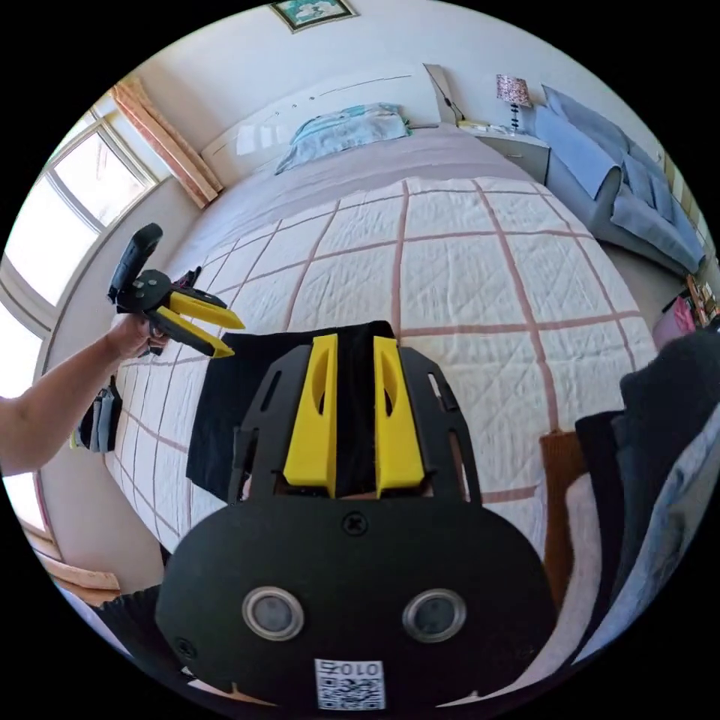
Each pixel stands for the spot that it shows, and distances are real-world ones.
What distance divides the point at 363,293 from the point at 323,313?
75 mm

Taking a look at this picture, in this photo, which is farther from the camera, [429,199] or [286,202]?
[286,202]

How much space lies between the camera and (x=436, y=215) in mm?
365

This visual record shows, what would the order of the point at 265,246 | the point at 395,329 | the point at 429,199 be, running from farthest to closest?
the point at 265,246 → the point at 429,199 → the point at 395,329

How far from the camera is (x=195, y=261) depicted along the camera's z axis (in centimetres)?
73.9

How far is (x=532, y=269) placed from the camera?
0.256 metres

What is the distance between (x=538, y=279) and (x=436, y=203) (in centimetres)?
29.5

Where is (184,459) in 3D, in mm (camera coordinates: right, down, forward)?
(-374, 194, 326)

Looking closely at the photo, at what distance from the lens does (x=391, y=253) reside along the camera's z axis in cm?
35.5

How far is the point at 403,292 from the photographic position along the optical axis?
315 mm

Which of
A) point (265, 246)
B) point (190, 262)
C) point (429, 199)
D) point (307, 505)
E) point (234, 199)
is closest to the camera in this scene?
point (307, 505)

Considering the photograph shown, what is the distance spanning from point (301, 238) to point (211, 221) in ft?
3.857

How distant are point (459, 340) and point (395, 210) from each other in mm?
370

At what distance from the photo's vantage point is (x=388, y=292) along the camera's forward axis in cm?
32.3

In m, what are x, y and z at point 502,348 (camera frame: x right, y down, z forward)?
(0.185, -0.026, 0.237)

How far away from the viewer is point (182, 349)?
47.1 cm

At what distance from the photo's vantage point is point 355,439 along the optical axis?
0.771 feet

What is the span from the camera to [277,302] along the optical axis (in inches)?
15.66

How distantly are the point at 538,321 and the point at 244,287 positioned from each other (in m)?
0.618

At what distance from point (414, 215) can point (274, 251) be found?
1.207 feet

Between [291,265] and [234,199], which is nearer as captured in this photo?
[291,265]

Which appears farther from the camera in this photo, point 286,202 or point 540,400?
point 286,202

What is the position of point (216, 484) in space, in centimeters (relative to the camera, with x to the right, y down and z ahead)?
(-25.0, 20.1, 27.9)
